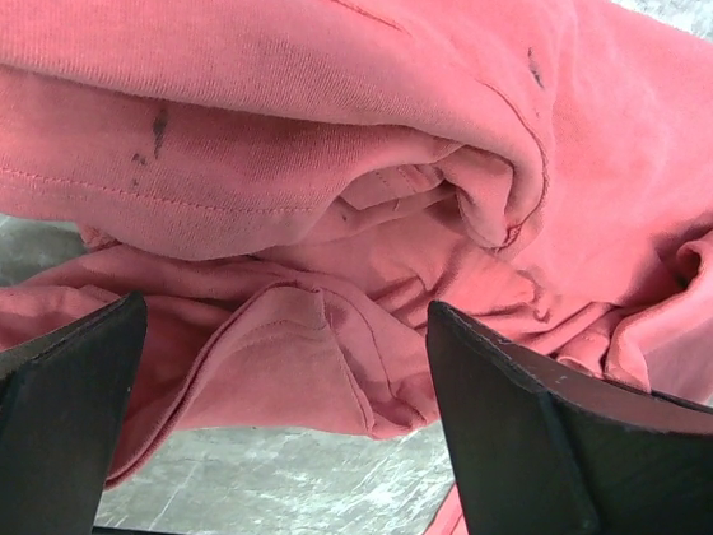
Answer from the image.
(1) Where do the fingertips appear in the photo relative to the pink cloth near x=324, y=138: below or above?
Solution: below
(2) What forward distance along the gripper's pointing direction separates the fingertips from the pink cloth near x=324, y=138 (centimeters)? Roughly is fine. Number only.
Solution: 2
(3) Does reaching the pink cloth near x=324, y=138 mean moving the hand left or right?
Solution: right
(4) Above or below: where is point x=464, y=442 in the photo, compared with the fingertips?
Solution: below
